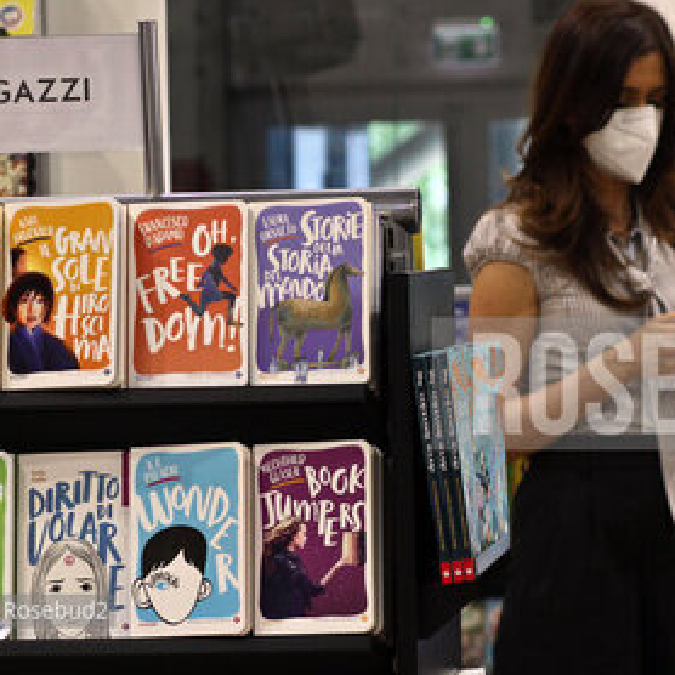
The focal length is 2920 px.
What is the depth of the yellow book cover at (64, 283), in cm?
408.2
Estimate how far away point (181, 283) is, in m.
4.105
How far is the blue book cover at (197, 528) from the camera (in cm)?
405.5
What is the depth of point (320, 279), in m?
4.066
